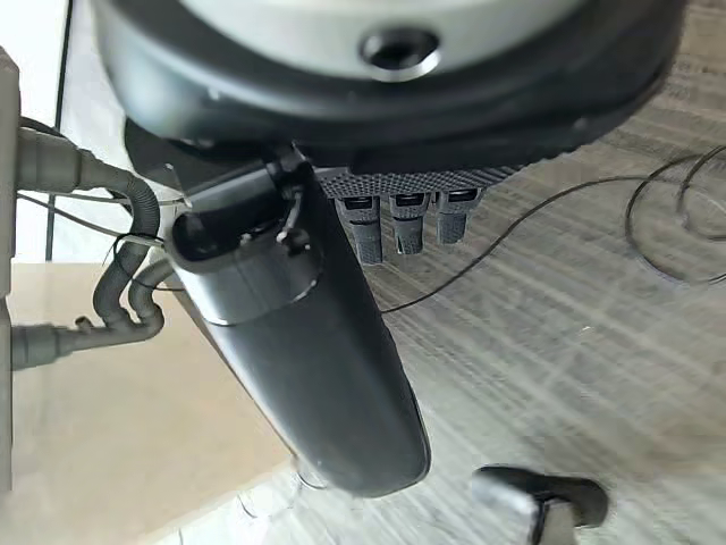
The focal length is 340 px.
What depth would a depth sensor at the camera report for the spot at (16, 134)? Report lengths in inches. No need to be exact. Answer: 13
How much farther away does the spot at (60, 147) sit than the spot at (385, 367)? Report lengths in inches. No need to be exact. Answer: 14
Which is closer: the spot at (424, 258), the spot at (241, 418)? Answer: spot at (424, 258)
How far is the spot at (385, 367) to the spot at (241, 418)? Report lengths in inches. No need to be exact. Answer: 40
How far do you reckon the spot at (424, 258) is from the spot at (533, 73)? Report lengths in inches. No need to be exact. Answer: 26
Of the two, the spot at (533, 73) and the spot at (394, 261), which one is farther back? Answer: spot at (394, 261)
